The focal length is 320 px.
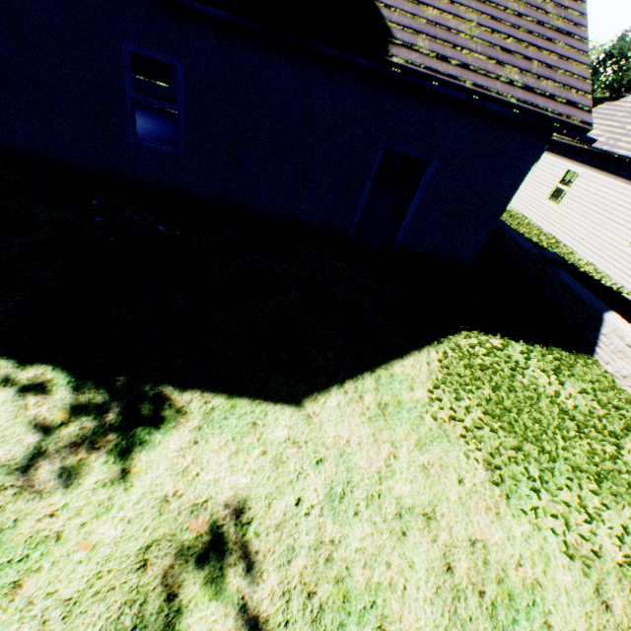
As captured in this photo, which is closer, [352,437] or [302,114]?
[352,437]

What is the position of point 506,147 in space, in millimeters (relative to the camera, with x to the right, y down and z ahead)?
(3857, -3399, 6379)

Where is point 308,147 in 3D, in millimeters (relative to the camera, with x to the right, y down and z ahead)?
(-151, -3422, 6422)

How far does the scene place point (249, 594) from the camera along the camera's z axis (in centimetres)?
230

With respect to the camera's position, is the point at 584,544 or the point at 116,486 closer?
the point at 116,486

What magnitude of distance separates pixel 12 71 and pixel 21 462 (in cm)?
716

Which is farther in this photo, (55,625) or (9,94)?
(9,94)

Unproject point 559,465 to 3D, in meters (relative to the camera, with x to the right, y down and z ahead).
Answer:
(3.08, 1.90, 3.98)

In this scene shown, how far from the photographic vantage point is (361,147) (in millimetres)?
6410

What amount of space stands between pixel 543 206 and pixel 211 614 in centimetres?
1858

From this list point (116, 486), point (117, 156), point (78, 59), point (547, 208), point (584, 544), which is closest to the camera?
point (116, 486)

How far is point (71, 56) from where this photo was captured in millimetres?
5590

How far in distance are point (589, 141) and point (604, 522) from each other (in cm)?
635

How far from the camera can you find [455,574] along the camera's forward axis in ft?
9.00

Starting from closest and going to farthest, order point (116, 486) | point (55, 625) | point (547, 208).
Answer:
point (55, 625) < point (116, 486) < point (547, 208)

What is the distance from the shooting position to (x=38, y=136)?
636 centimetres

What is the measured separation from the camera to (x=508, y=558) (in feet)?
9.70

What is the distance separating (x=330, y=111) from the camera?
19.8 feet

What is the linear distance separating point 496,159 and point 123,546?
827cm

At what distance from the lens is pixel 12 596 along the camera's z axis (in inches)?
79.0

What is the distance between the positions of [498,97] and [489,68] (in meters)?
0.61

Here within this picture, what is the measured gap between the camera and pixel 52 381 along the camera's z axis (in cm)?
316

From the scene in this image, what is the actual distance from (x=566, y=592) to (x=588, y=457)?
1.95m
